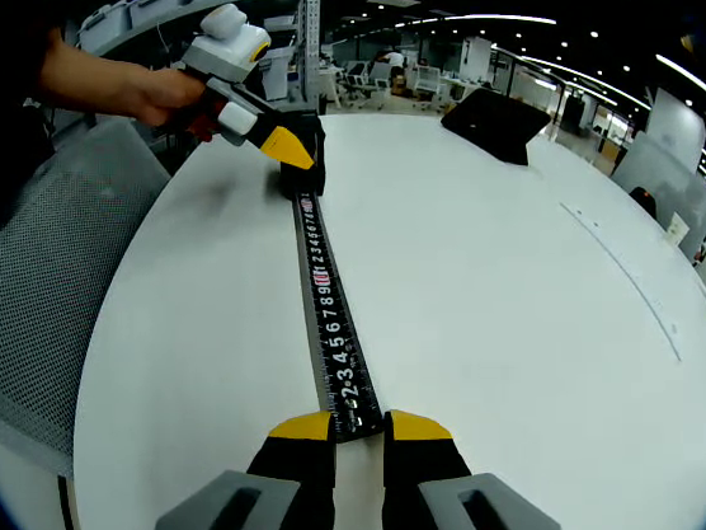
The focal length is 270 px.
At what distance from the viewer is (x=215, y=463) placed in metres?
0.098

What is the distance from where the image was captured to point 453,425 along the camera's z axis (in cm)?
11.9

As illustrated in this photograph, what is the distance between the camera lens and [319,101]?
922 millimetres

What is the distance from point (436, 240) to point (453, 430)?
0.518 feet

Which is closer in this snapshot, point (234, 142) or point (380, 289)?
point (380, 289)

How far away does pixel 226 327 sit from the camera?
0.160 m

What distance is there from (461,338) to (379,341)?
5.4cm

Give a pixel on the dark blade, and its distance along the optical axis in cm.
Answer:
(330, 319), 15.2 cm

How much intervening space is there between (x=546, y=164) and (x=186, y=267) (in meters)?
0.666

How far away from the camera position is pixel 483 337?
160mm

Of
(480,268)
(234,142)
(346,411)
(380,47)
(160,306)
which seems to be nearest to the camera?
(346,411)

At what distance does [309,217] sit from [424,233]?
104 mm

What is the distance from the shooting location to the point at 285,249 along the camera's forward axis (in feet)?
0.704

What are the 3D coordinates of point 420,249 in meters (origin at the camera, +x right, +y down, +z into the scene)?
(0.056, -0.013, 0.219)

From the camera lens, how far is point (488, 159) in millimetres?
404

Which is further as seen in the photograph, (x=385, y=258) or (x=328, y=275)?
(x=385, y=258)

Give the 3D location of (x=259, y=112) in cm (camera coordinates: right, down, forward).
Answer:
(-7.8, -12.8, 18.9)

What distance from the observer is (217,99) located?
18.4 cm
